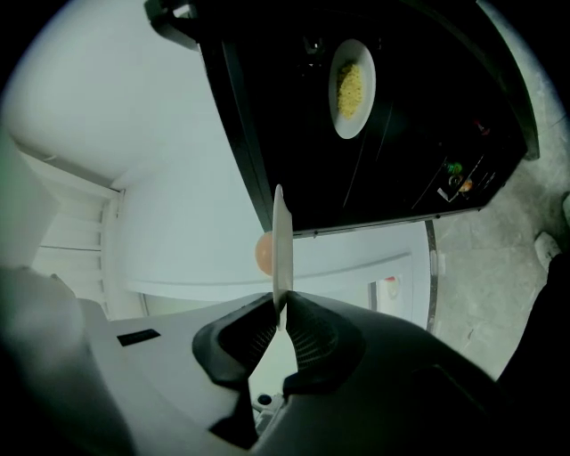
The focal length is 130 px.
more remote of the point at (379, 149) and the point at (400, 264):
The point at (400, 264).
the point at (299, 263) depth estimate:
27 inches.
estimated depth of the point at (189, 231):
29 inches.
